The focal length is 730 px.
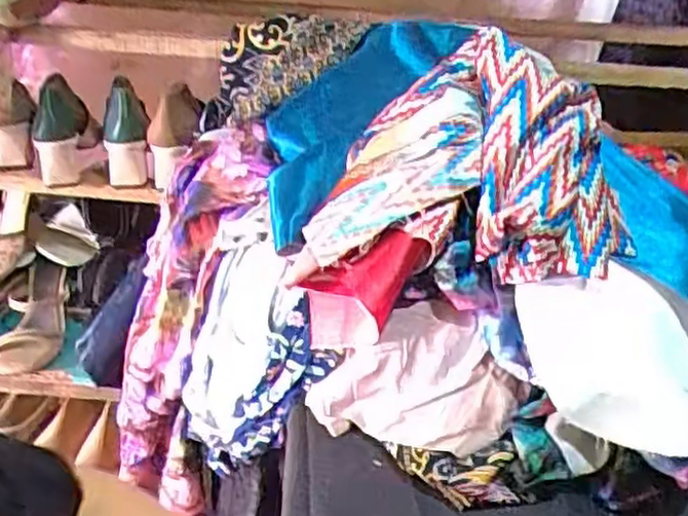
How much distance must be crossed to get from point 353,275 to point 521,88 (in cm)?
22.8

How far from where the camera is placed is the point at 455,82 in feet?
2.23

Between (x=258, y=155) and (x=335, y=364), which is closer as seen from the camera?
(x=335, y=364)

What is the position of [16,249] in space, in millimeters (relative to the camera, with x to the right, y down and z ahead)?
(-511, -14, 1145)

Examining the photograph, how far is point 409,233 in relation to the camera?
0.61 m

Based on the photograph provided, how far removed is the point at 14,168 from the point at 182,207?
16.16 inches

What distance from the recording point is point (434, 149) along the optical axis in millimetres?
641

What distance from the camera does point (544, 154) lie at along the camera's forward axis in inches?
24.21

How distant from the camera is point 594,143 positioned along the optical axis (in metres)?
0.65

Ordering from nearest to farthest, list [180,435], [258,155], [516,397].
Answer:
[516,397] → [258,155] → [180,435]

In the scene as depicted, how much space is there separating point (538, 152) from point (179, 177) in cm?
40.3

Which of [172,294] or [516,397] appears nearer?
[516,397]

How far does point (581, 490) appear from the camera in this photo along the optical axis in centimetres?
60.2

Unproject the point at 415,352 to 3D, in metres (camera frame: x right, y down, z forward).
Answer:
(0.062, 0.081, 0.632)

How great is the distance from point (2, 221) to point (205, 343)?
62.8cm

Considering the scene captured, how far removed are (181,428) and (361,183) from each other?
37.3 cm

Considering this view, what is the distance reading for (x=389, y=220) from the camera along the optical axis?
24.21 inches

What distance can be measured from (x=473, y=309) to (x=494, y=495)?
0.15 metres

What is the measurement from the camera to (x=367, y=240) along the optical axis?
0.61m

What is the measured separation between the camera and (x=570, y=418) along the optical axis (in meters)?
0.57

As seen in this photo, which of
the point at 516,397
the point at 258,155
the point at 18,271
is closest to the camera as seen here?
the point at 516,397

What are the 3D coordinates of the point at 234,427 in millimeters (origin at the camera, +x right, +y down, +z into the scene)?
(-105, 162, 704)
